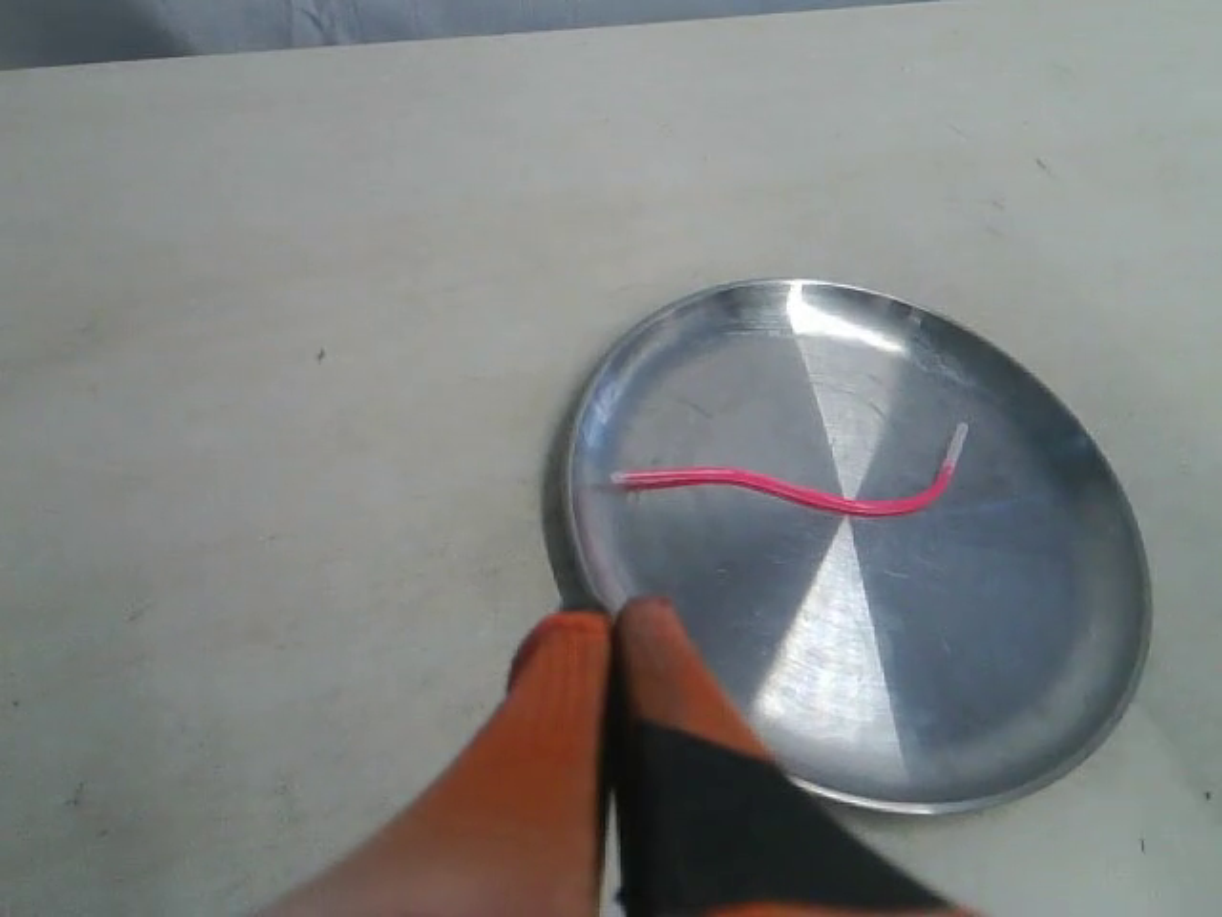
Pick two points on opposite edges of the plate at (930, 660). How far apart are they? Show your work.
True span ≈ 25.9 cm
Edges: (639, 327), (1098, 744)
Apparent span = √((1098 − 639)² + (744 − 327)²) = 620 px
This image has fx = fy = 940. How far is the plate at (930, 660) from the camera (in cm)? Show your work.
Depth = focal length × true span ÷ apparent span = 940 × 25.9 ÷ 620 = 39.3 cm
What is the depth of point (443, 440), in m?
0.421
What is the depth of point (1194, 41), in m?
0.716
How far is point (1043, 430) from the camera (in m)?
0.458
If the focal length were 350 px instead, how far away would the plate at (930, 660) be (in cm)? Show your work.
Depth = focal length × true span ÷ apparent span = 350 × 25.9 ÷ 620 = 14.6 cm
